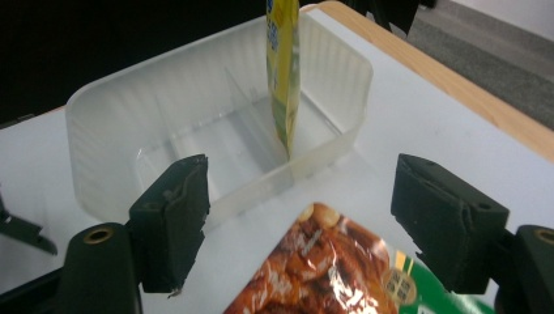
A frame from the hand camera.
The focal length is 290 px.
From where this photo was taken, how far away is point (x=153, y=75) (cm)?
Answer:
It's about 27.0 cm away.
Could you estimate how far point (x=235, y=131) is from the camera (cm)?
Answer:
The depth is 32.3 cm.
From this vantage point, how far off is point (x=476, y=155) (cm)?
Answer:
That's 27.5 cm.
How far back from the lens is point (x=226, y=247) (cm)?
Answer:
Approximately 24.6 cm.
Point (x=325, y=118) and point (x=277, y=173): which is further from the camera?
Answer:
Looks like point (x=325, y=118).
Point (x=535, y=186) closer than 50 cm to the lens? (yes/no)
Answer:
Yes
